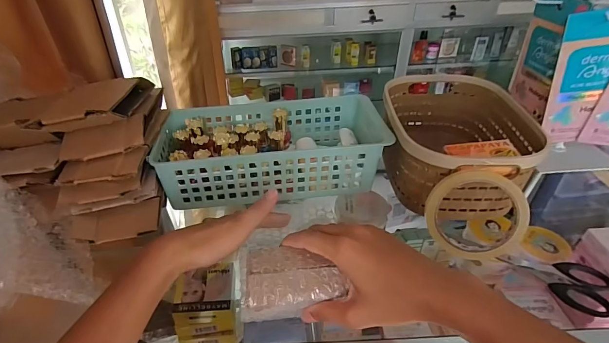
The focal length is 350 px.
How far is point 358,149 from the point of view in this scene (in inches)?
17.45

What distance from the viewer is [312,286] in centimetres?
30.9

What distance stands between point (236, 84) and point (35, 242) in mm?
1652

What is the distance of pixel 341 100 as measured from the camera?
537 mm

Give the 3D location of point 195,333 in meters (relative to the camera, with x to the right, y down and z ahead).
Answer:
(-0.165, 0.243, 0.515)

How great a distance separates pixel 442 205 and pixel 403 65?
1526mm

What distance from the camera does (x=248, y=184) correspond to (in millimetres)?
447

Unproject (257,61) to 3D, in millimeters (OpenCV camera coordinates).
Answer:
(-247, -562, 1816)

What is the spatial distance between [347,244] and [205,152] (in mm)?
259

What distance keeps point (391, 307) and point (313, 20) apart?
186.4 cm

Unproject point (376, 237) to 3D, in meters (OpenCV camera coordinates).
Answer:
(0.057, 0.054, 0.292)

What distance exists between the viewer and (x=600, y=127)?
16.54 inches

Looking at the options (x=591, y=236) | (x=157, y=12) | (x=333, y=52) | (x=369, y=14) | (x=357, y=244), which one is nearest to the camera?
(x=357, y=244)

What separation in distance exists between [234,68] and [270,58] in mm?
197

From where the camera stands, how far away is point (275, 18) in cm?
198.7

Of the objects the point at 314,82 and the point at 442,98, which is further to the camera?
the point at 314,82

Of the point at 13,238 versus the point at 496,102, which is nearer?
the point at 13,238

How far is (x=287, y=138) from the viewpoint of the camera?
52.7cm

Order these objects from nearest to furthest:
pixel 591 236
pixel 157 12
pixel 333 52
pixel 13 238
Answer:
pixel 13 238 < pixel 591 236 < pixel 157 12 < pixel 333 52

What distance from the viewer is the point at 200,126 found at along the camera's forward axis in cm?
49.7

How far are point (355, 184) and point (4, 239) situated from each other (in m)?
0.410

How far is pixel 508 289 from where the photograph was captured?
59.0 cm

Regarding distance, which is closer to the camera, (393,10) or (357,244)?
(357,244)
